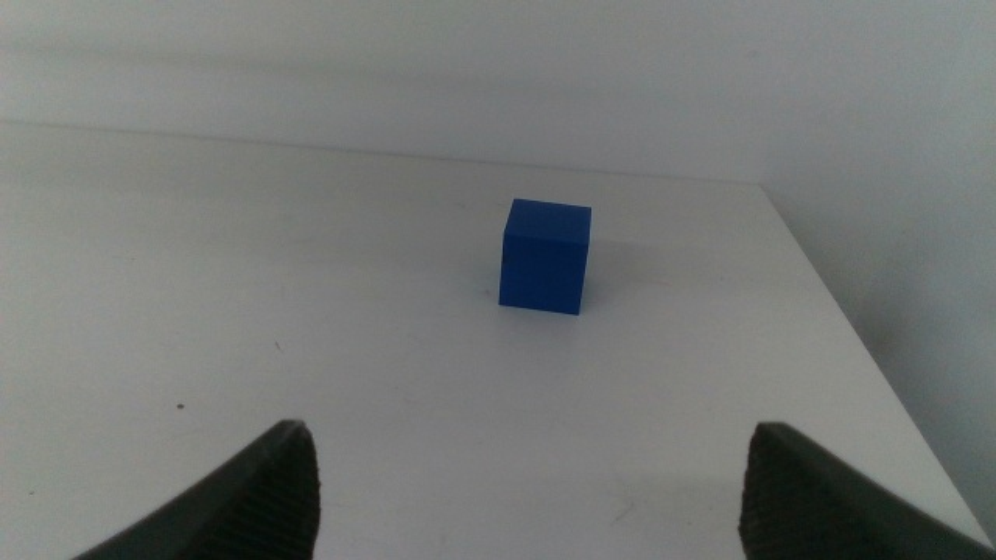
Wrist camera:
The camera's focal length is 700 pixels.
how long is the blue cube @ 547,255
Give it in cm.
7.2 cm
